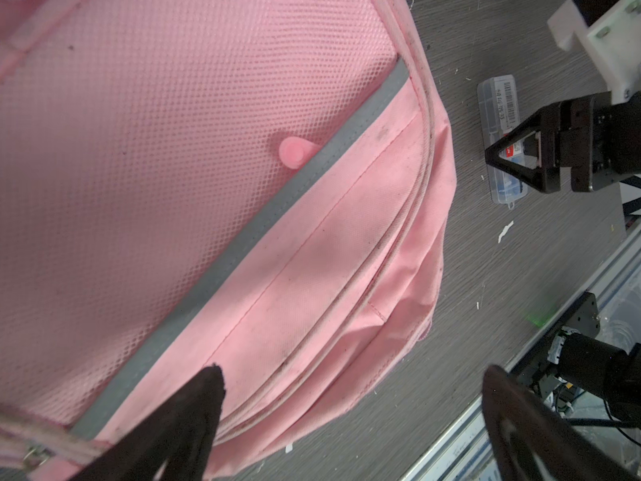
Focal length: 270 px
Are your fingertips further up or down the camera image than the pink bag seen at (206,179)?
down
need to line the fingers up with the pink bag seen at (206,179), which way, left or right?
left
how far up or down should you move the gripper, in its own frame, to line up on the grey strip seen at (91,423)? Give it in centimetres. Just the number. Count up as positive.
-2.7
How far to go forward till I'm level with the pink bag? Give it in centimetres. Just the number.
5.3
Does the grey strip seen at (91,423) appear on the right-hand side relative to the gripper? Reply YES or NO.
NO
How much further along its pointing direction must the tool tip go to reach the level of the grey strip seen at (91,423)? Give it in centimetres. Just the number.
0.5
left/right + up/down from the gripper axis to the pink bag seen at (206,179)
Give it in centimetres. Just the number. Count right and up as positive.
-5.9, 5.4
